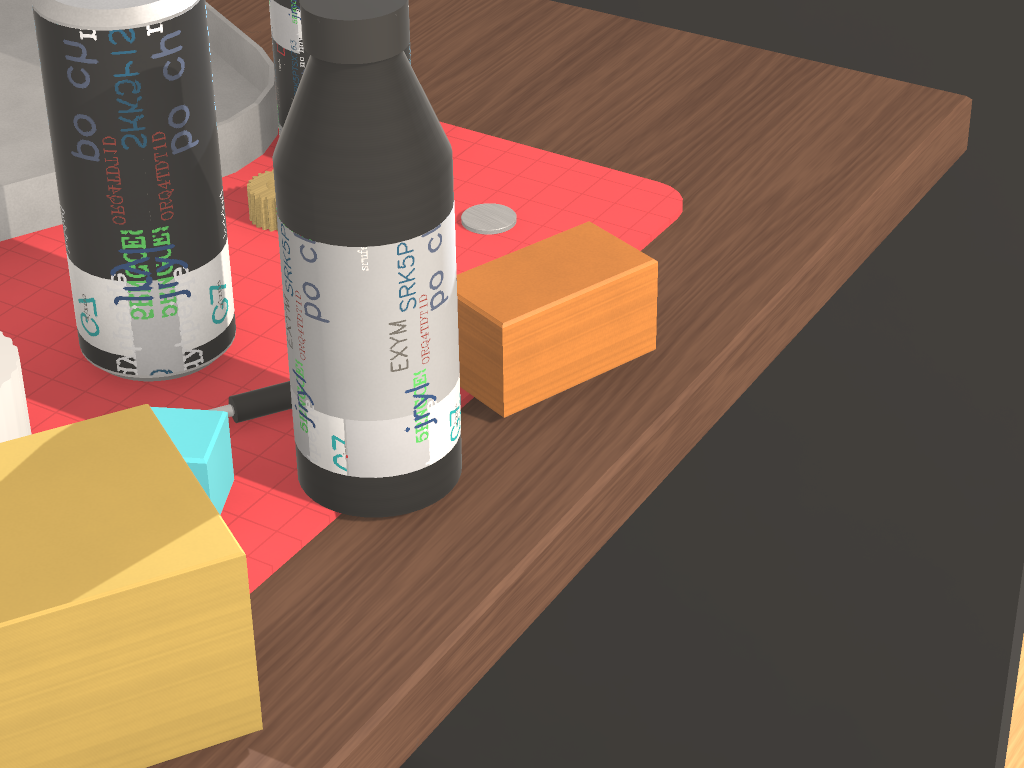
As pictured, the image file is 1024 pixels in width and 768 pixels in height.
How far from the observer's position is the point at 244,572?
58.0 centimetres

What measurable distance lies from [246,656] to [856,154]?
396 mm

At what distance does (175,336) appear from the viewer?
0.743 m

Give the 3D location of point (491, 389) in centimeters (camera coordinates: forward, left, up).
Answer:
(73.3, 0.7, -0.2)

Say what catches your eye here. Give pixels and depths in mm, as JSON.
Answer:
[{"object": "coin", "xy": [488, 218], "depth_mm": 841}]

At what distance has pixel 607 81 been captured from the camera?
3.113ft

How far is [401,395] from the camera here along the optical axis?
66.8cm

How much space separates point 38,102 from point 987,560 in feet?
1.900

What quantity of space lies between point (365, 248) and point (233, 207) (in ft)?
0.749

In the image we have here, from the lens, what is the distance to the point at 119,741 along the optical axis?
58.9 cm

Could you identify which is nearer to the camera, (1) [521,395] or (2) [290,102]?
(1) [521,395]

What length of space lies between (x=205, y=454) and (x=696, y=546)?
27.20 inches

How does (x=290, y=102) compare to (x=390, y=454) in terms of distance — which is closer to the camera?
(x=390, y=454)

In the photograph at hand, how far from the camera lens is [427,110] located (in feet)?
2.098

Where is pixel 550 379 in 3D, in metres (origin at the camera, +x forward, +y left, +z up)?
(0.739, -0.013, 0.001)

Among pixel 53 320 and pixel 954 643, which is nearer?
pixel 53 320

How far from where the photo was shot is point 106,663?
57.4cm

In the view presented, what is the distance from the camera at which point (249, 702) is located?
1.977ft
